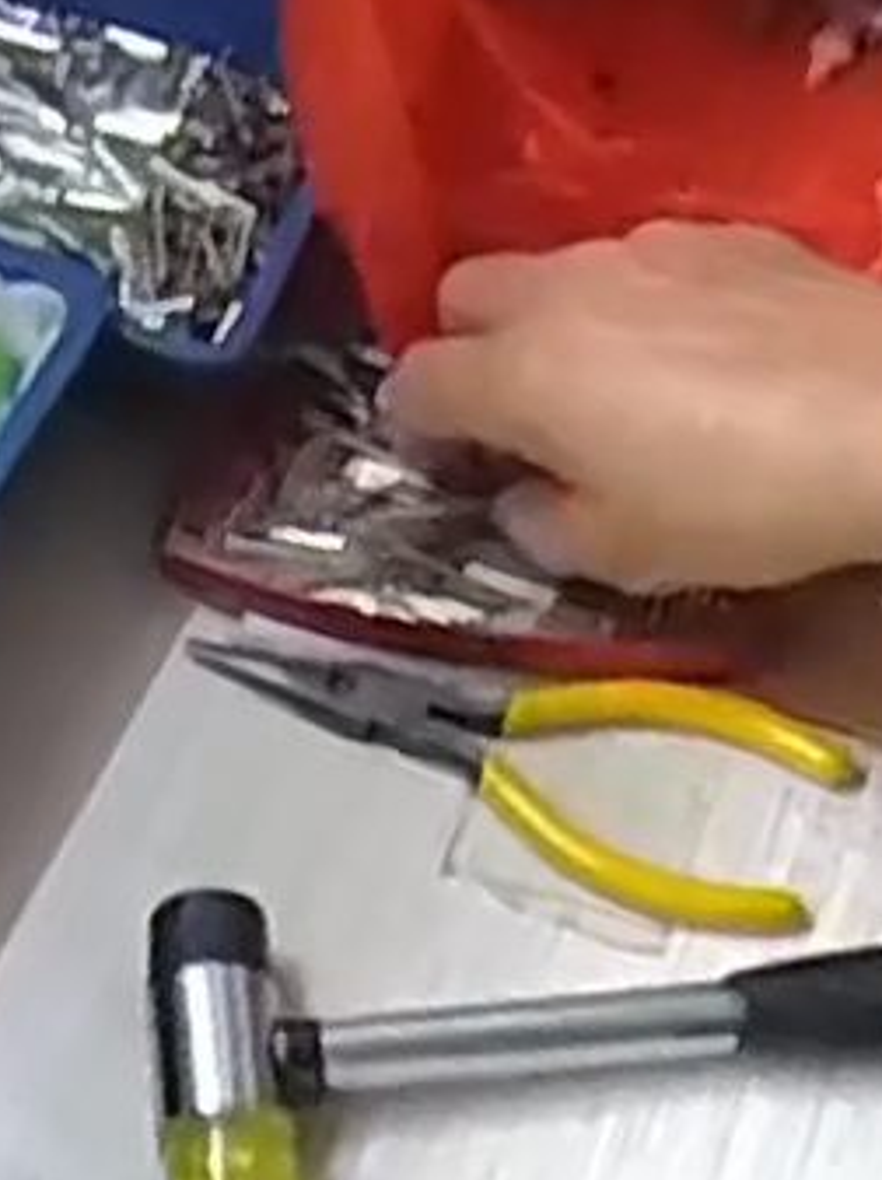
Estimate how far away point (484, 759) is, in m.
0.435
